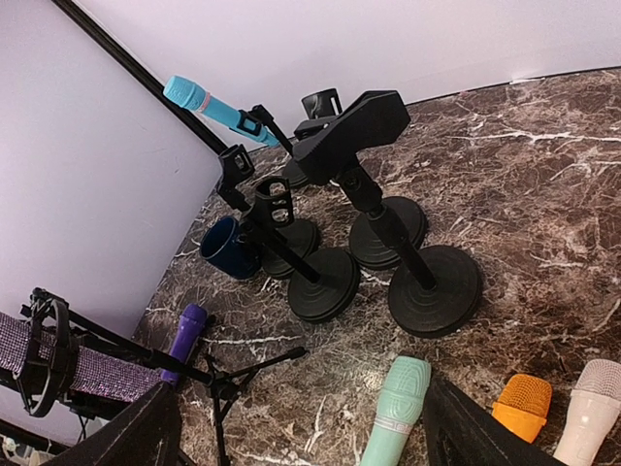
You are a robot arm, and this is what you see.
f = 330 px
### dist the surface at column 68, row 287 to the surface at column 135, row 293? Give it in cm.
~18.9cm

### dist the surface at column 502, row 112 to the surface at column 549, row 62? Give it in cm.
~14.8cm

### dist the surface at column 177, row 343 to the surface at column 185, row 403? Give it in cm.
~10.8cm

### closer to camera: the surface at column 549, row 62 or the surface at column 135, row 293?
the surface at column 549, row 62

